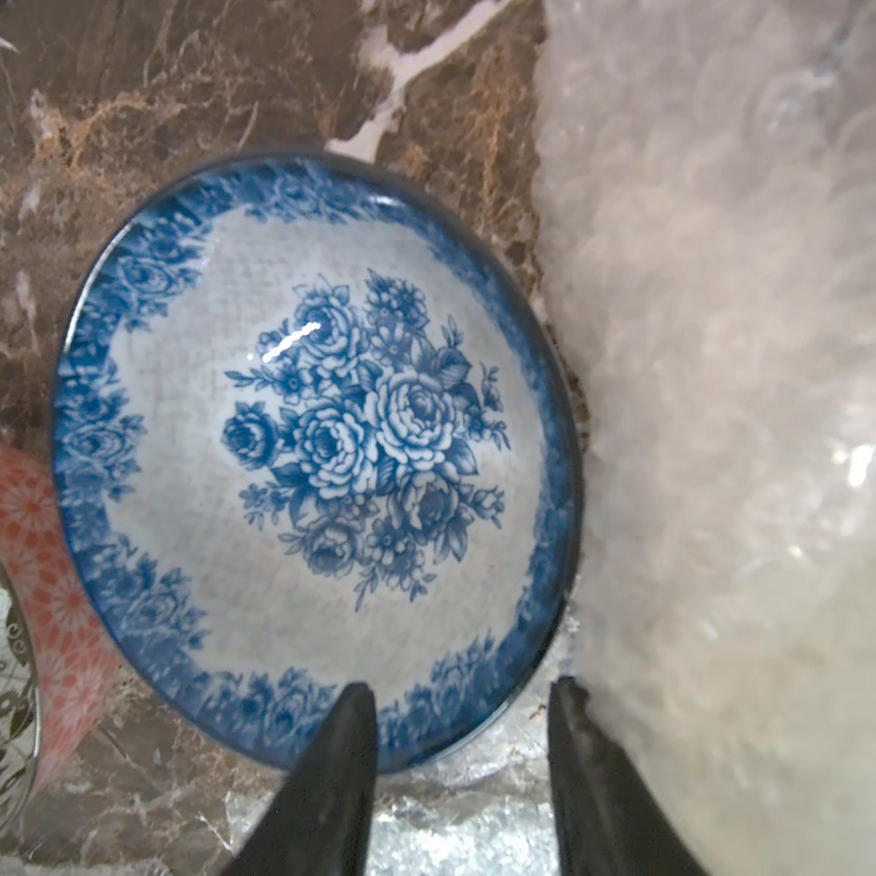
The end effector reaches the blue-patterned bowl at pixel column 320, row 464 with its fingertips after moving 4 cm left, 1 cm up and 6 cm forward.
In the gripper frame, the vertical correction needed to align with the bubble wrap sheet at pixel column 869, row 175 is 8 cm up.
To line the gripper up with the bubble wrap sheet at pixel column 869, row 175, it needs to move 4 cm right.
Measured from the camera, the bubble wrap sheet at pixel column 869, row 175 is 5 cm away.
